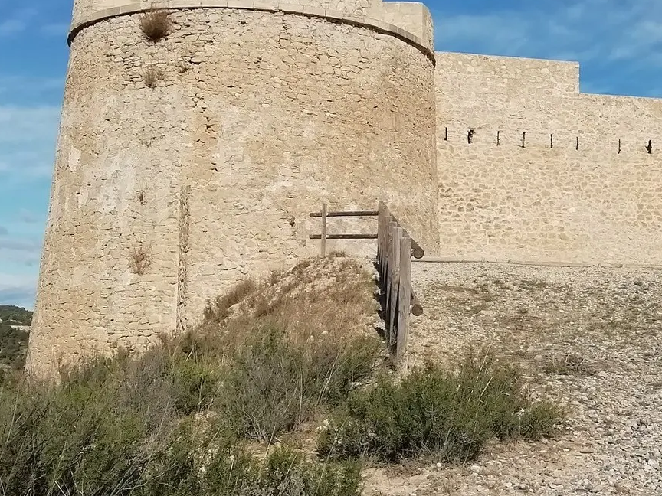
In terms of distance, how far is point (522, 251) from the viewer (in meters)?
20.2

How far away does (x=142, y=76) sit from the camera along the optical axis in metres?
15.1

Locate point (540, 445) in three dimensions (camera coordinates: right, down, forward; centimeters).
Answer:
(167, 157, 766)

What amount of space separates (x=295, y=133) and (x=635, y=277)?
18.1 feet

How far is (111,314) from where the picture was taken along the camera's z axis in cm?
1490

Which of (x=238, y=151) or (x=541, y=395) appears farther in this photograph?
(x=238, y=151)

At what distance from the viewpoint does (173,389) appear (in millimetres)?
9096

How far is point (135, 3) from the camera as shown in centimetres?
1537

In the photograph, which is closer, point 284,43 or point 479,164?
point 284,43

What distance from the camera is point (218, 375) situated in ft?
32.5

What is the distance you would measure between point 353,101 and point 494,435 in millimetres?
8524

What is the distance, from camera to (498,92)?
20167 mm

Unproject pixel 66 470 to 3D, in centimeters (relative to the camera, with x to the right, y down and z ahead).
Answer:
(-157, 135, 627)

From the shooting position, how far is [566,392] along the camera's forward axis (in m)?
9.08

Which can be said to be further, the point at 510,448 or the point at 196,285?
the point at 196,285

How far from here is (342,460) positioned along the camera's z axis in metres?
7.43

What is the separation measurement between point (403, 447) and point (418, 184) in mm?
9496

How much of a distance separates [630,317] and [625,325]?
0.39 m

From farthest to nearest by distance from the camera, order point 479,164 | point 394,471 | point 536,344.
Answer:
point 479,164
point 536,344
point 394,471

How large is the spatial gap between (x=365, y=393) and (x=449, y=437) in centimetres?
113

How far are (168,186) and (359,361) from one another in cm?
594

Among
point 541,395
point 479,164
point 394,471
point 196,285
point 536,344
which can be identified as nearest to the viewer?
point 394,471

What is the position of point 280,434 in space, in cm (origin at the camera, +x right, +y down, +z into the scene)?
(-40, 155, 830)
